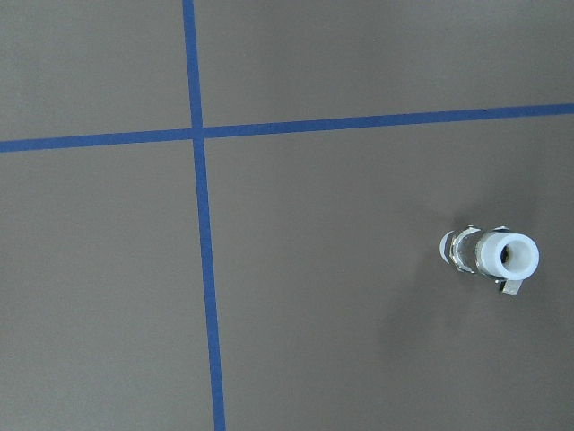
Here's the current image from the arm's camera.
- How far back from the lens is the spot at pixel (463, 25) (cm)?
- Around 39.1 cm.
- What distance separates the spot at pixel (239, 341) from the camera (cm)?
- Around 38.6 cm.
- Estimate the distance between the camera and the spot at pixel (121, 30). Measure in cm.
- Around 37.9 cm.
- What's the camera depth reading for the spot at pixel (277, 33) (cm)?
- Around 38.5 cm.
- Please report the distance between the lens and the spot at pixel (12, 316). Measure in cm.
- Around 37.8 cm.
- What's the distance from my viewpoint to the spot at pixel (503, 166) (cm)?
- Around 39.3 cm.
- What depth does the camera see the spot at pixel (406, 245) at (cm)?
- Around 39.1 cm.
